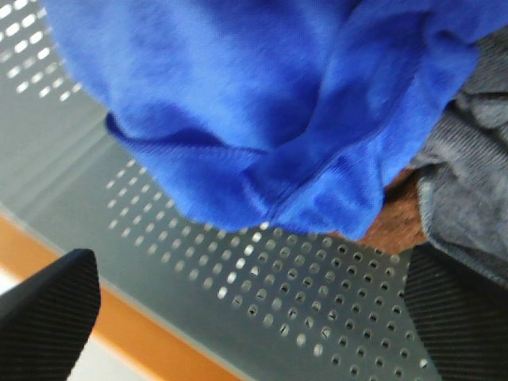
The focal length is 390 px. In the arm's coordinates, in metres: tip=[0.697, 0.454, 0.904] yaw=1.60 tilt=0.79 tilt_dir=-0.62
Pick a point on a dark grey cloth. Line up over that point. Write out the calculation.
Dark grey cloth: at (469, 174)
Where the gripper would land: (360, 106)
Gap right in the picture ≈ 0.053 m
Gap up in the picture ≈ -0.026 m
Picture right, in the arm's axes = (cos(yaw), sin(yaw)) = (cos(1.60), sin(1.60)) = (-0.029, 1.000)
Picture up, in the arm's axes = (-sin(yaw), cos(yaw)) = (-1.000, -0.029)
Move = gap right × picture right + gap up × picture up = 0.053 × (-0.029, 1.000) + (-0.026) × (-1.000, -0.029) = (0.024, 0.054) m
Goal = tip + move = (0.697, 0.454) + (0.024, 0.054) = (0.721, 0.508) m
Distance to move = √(0.024² + 0.054²) = 0.059 m
Lined up before the move (within 0.02 m)? 0.059 ≥ 0.02, so no
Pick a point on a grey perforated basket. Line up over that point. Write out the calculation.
Grey perforated basket: at (317, 310)
Where the gripper would land: (360, 106)
Gap right in the picture ≈ 0.024 m, after correcting for the viewing angle (in raw pixels, the point is left of the landing spot)
Gap up in the picture ≈ -0.114 m
Picture right, in the arm's axes = (cos(yaw), sin(yaw)) = (cos(1.60), sin(1.60)) = (-0.029, 1.000)
Picture up, in the arm's axes = (-sin(yaw), cos(yaw)) = (-1.000, -0.029)
Move = gap right × picture right + gap up × picture up = 0.024 × (-0.029, 1.000) + (-0.114) × (-1.000, -0.029) = (0.113, 0.027) m
Goal = tip + move = (0.697, 0.454) + (0.113, 0.027) = (0.810, 0.481) m
Distance to move = √(0.113² + 0.027²) = 0.116 m
Lined up before the move (within 0.02 m)? 0.116 ≥ 0.02, so no
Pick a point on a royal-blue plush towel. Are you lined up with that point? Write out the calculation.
Royal-blue plush towel: at (238, 103)
Where the gripper would land: (360, 106)
Gap right in the picture ≈ -0.058 m
Gap up in the picture ≈ -0.027 m
Picture right, in the arm's axes = (cos(yaw), sin(yaw)) = (cos(1.60), sin(1.60)) = (-0.029, 1.000)
Picture up, in the arm's axes = (-sin(yaw), cos(yaw)) = (-1.000, -0.029)
Move = gap right × picture right + gap up × picture up = -0.058 × (-0.029, 1.000) + (-0.027) × (-1.000, -0.029) = (0.029, -0.057) m
Goal = tip + move = (0.697, 0.454) + (0.029, -0.057) = (0.726, 0.397) m
Distance to move = √(0.029² + (-0.057)²) = 0.064 m
Lined up (within 0.02 m)? 0.064 ≥ 0.02, so no
